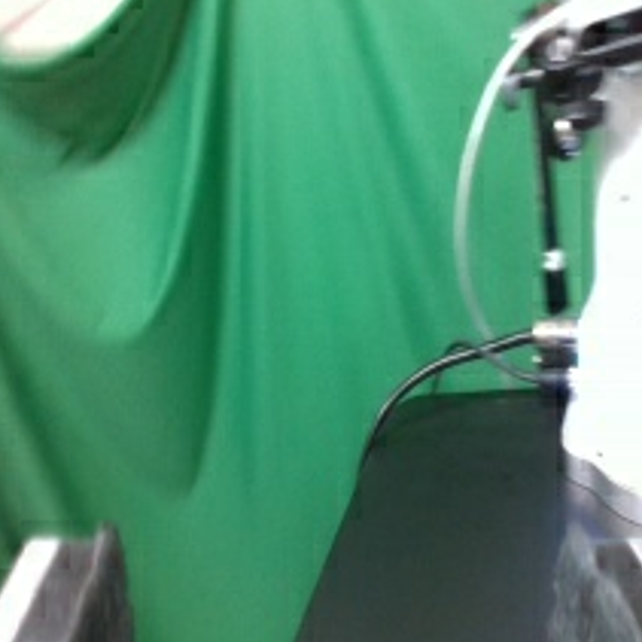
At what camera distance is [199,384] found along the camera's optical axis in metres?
0.978

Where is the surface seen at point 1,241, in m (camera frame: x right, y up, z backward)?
(-0.590, 0.082, -0.887)

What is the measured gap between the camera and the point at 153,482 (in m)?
1.000

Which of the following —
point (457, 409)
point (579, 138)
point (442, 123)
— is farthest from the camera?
point (442, 123)

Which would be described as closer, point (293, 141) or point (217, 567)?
point (293, 141)

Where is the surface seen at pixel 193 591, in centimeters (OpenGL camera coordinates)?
(-27.7, -33.1, -104.4)

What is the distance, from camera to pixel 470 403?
729 mm

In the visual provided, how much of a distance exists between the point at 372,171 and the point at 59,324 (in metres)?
0.620

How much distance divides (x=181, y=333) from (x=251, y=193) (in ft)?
0.687

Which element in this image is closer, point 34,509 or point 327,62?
point 327,62

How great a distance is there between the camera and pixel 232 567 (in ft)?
3.415

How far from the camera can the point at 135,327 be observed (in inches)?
36.86

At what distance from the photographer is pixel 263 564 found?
1038 millimetres

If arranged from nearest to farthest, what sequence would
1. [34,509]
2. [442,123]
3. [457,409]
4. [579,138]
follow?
[579,138]
[457,409]
[442,123]
[34,509]

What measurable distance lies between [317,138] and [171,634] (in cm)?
67.9

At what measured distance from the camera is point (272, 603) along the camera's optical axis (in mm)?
1044

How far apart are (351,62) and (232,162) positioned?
0.251m

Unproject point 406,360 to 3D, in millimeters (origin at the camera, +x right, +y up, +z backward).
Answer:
(167, -44, -941)

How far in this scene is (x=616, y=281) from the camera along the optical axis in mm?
480

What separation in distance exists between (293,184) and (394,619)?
56.0 cm

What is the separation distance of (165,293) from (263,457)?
0.901ft

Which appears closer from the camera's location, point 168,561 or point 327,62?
point 327,62

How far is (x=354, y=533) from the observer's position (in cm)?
59.0
